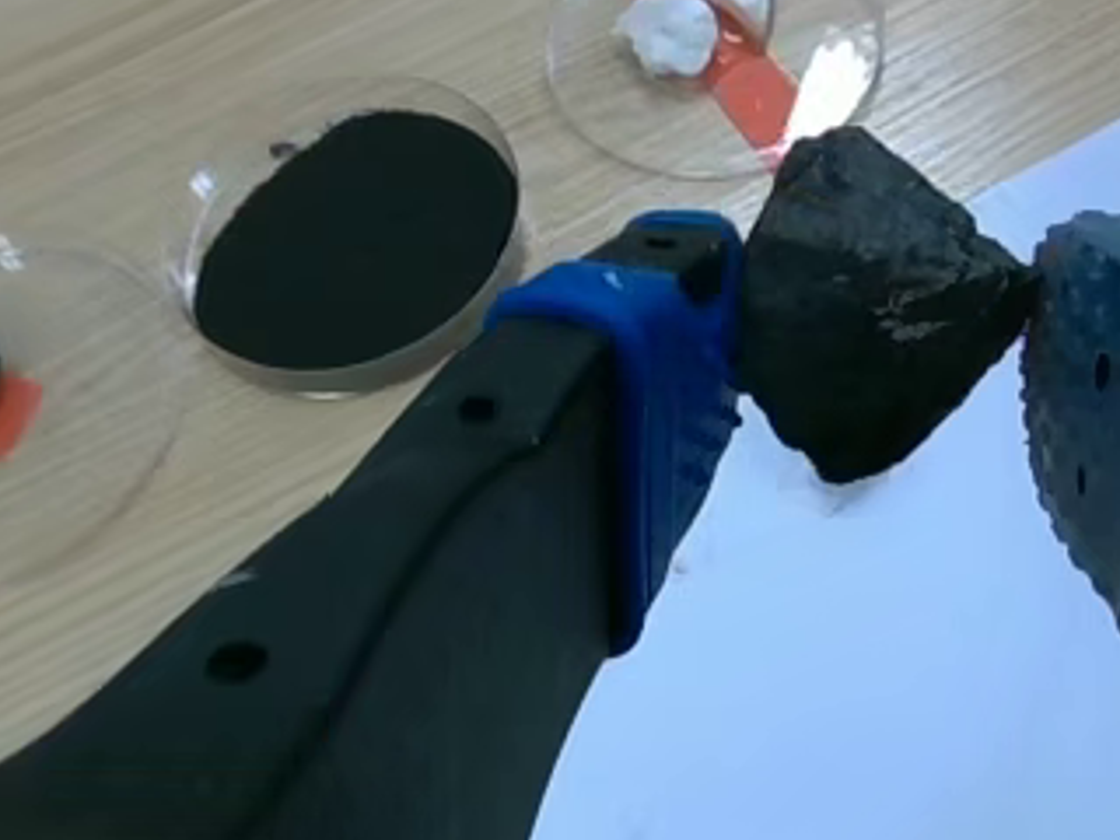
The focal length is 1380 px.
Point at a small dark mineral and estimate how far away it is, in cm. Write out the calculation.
Pixel: (880, 306)
Edges: (759, 405), (946, 197)
Size in pixels = √((946 - 759)² + (405 - 197)²) = 280 px
Actual size ≈ 2.7 cm
Depth = focal length · actual size / size in pixels = 1380 · 2.7 / 280 = 13.3 cm
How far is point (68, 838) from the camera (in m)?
0.07
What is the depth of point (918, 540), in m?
0.29
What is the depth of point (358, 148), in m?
0.36
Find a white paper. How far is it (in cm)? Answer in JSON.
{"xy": [887, 817], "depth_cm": 26.5}
